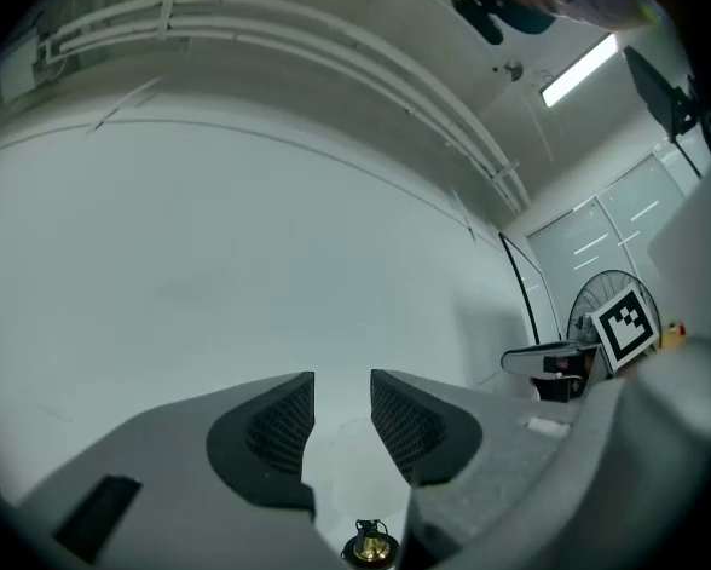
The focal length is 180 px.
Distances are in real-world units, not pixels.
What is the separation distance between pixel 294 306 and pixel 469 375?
0.811 meters

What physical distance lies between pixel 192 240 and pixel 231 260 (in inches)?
5.09

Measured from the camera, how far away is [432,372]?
0.615 metres

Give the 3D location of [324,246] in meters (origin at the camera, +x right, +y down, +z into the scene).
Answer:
(-0.102, -0.128, 0.588)

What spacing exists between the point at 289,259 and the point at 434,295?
623 mm

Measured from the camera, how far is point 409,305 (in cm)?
67.8

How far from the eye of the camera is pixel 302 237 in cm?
55.9

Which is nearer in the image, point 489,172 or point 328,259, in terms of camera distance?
point 328,259

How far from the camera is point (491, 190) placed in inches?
84.17

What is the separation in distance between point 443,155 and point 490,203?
4.238 ft

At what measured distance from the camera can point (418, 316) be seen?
68.5cm

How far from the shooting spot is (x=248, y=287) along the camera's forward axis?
42.4 centimetres

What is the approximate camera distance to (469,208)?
1.786 metres

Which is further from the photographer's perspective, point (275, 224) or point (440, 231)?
point (440, 231)

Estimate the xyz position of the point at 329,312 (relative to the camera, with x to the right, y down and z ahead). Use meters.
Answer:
(-0.073, 0.079, 0.511)

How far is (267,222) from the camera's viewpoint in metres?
0.516

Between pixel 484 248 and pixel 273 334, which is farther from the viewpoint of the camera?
pixel 484 248
